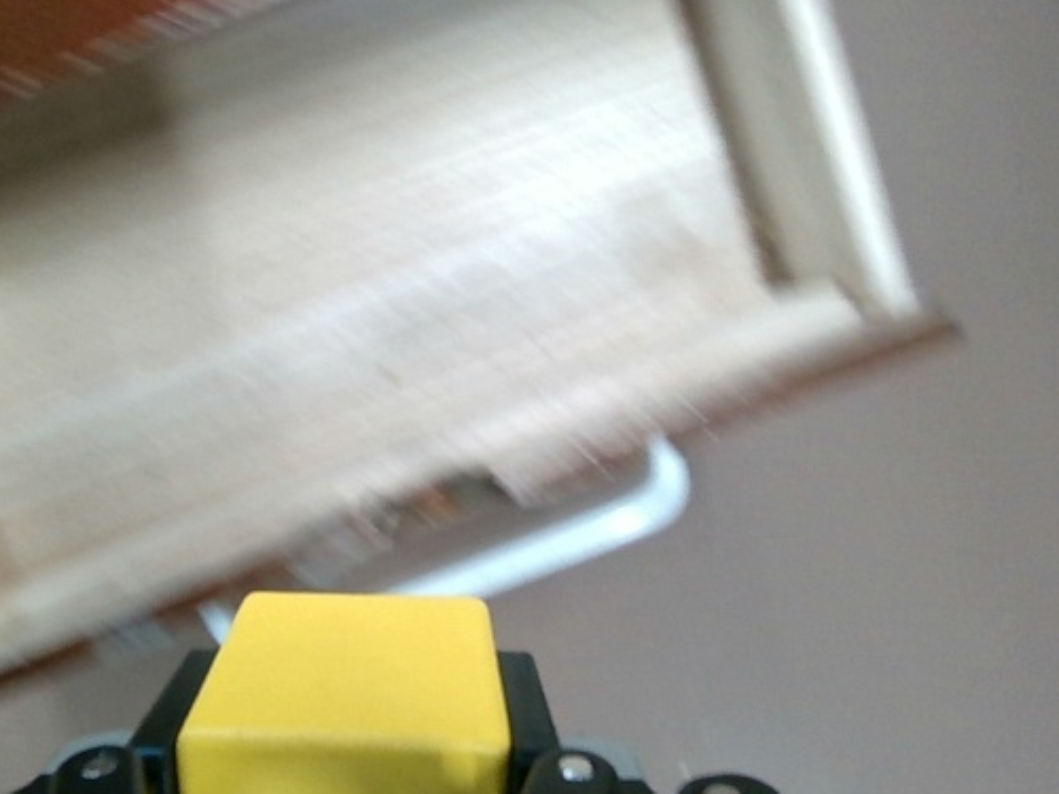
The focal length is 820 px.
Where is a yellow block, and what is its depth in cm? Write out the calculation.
Pixel: (344, 740)
Opposite edges: (178, 748), (509, 748)
Size in pixels = 509 - 178 = 331 px
Physical size ≈ 4.9 cm
Depth = focal length × physical size / size in pixels = 820 × 4.9 / 331 = 12.1 cm
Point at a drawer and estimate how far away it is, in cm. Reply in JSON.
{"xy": [509, 206], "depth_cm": 28.8}
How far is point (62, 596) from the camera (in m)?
0.27
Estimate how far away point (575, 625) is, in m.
0.43
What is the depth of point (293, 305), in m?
0.29
